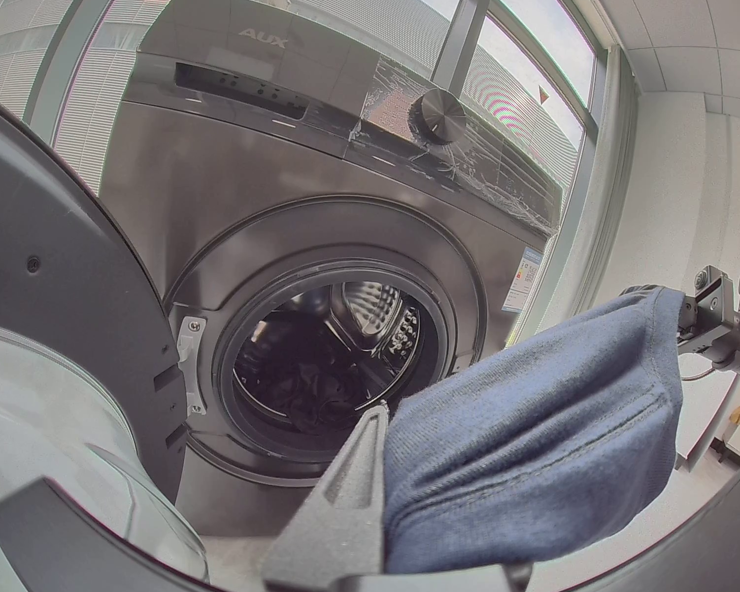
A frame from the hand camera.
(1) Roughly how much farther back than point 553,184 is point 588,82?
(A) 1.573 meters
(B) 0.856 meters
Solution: (B) 0.856 meters
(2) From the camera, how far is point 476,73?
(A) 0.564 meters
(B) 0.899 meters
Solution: (B) 0.899 meters
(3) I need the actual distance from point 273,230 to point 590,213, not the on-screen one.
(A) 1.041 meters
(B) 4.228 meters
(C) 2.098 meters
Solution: (C) 2.098 meters
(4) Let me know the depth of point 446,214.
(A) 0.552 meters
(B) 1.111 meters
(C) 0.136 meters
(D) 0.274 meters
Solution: (D) 0.274 meters
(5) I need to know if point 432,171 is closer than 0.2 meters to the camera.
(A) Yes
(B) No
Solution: (B) No
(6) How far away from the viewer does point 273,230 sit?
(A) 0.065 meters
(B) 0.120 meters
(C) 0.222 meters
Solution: (C) 0.222 meters
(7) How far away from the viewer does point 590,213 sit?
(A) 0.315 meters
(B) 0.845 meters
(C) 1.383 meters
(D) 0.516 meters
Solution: (C) 1.383 meters
